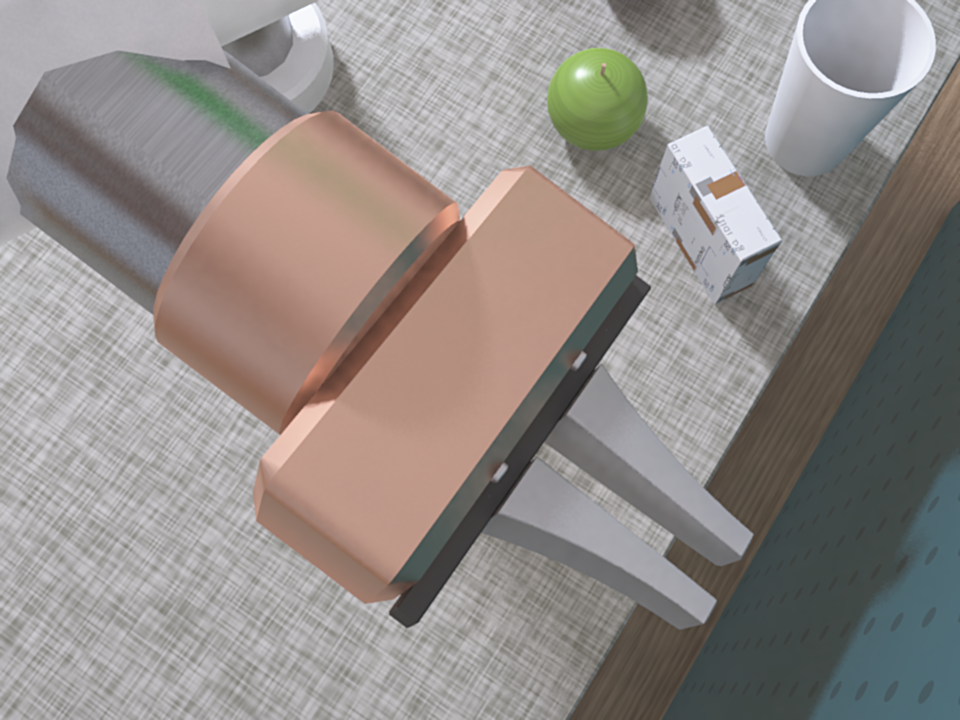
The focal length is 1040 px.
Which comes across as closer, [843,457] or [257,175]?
[257,175]

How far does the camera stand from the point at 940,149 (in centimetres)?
143.6

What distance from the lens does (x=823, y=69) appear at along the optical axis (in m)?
0.659

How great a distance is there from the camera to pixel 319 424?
0.716 ft

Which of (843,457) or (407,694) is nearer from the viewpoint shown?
(407,694)

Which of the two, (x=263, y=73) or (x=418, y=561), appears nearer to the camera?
(x=418, y=561)

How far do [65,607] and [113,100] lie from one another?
457mm

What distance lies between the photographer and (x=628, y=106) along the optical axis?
64.0 centimetres

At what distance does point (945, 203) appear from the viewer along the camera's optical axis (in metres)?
1.412

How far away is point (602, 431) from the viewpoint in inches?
9.65

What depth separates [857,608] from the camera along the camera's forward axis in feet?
2.445

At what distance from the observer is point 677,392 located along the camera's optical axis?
0.638m

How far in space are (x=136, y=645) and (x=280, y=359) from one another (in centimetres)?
43.6

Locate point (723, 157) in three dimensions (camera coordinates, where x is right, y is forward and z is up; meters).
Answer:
(0.142, 0.605, 0.118)

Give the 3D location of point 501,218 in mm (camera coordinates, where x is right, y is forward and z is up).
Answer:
(5, 246, 33)

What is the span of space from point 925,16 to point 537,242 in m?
0.444

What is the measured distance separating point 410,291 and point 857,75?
511 mm
